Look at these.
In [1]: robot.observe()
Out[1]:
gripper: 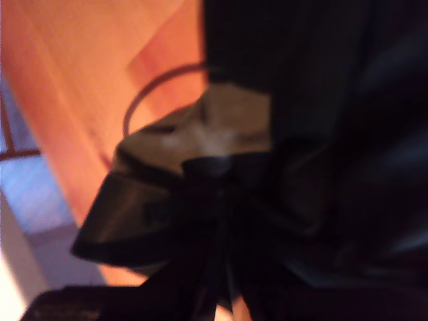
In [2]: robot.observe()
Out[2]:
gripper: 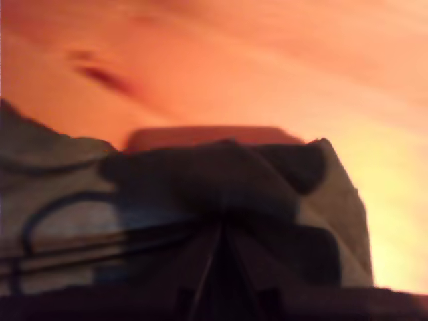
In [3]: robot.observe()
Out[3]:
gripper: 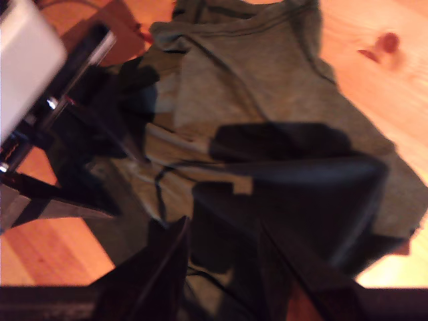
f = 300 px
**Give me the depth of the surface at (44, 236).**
28.7 centimeters

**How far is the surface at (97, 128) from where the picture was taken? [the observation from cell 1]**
16.8 centimeters

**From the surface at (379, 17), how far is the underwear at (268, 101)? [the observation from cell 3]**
10.8 centimeters

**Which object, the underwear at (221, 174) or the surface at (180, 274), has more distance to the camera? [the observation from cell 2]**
The underwear at (221, 174)

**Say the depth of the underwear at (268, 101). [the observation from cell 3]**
22.7 centimeters

